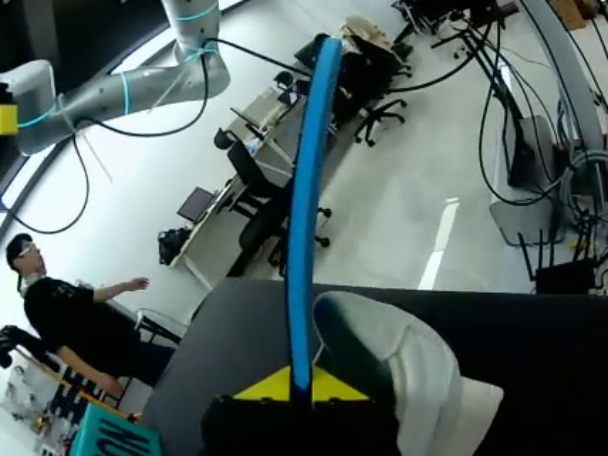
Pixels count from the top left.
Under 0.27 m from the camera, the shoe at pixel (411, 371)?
yes
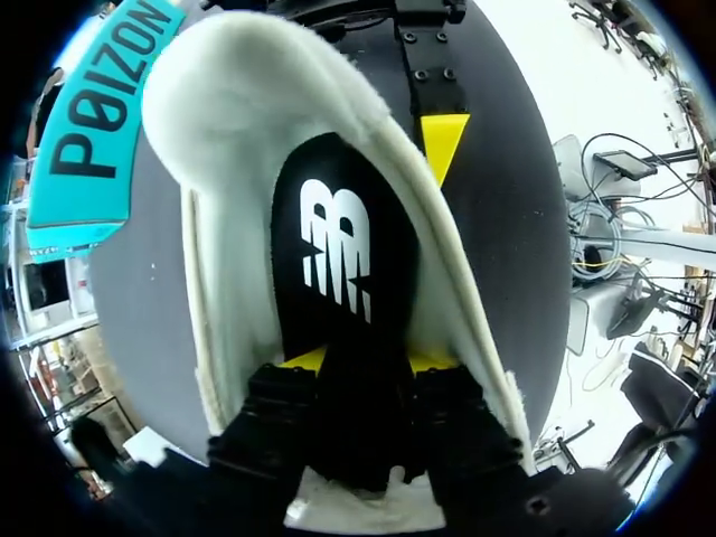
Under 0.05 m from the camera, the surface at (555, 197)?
no
